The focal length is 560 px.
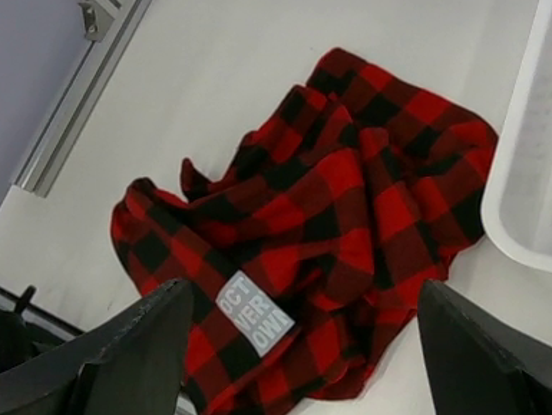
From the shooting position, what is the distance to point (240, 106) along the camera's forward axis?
72.9 centimetres

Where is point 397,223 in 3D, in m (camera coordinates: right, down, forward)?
(0.109, 0.014, 0.497)

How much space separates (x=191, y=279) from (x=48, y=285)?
293mm

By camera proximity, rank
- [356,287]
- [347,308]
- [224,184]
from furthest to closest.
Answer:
[224,184], [347,308], [356,287]

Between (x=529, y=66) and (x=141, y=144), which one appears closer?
(x=529, y=66)

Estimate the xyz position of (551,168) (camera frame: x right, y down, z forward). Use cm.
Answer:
(25.3, -3.6, 50.1)

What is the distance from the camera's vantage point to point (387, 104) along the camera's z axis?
2.077 ft

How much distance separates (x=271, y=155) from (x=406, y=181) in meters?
0.145

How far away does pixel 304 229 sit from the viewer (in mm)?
532

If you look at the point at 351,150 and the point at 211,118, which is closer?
the point at 351,150

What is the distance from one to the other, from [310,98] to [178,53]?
0.282 metres

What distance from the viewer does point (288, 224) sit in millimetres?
545

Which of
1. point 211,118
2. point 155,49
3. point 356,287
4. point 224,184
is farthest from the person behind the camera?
point 155,49

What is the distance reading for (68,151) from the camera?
83.7 centimetres

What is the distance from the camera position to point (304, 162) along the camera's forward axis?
530 millimetres

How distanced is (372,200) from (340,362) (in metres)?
0.152

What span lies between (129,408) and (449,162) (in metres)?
0.478

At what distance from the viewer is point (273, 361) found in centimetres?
52.2

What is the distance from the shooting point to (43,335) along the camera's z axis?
0.686 metres

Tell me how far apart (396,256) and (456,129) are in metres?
0.162

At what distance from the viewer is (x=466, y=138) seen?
0.559 metres

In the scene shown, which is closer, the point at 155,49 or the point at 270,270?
the point at 270,270

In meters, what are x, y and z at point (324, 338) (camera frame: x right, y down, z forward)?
(0.047, 0.125, 0.532)
